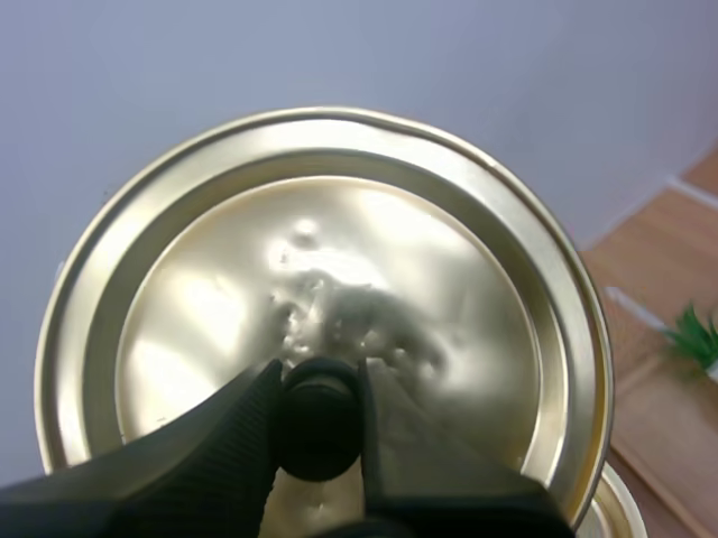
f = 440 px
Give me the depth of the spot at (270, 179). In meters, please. 0.151 m.
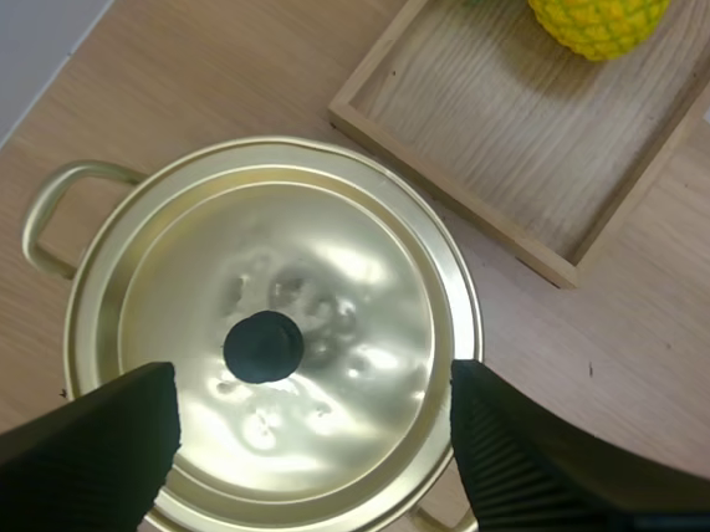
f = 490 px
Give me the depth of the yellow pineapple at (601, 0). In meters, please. 0.213 m.
